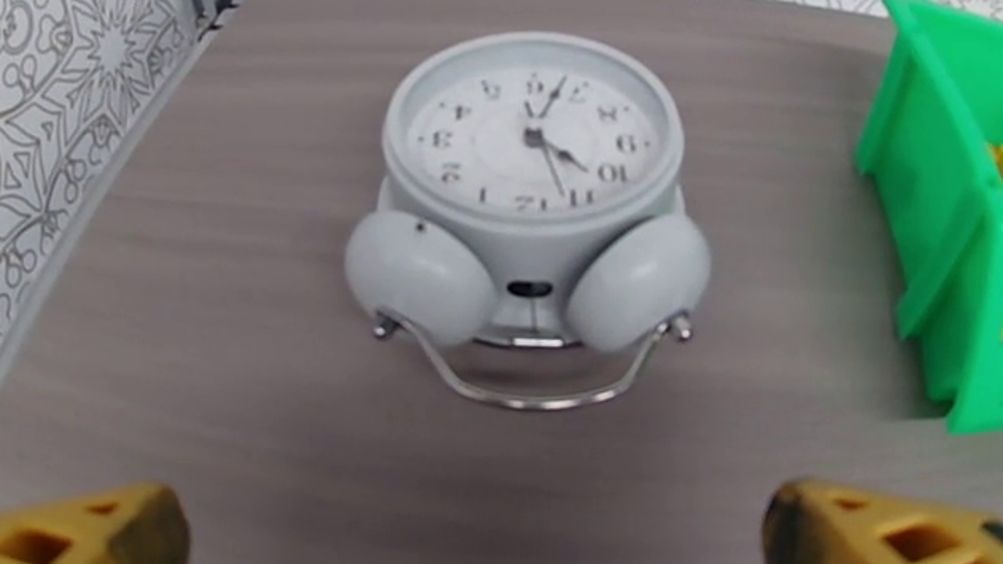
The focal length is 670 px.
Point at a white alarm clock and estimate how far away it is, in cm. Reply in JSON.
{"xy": [530, 226], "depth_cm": 19.0}
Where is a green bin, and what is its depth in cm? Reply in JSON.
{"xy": [972, 83], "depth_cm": 23.6}
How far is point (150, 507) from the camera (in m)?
0.08
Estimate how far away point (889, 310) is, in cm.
21.4
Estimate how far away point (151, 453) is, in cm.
19.4
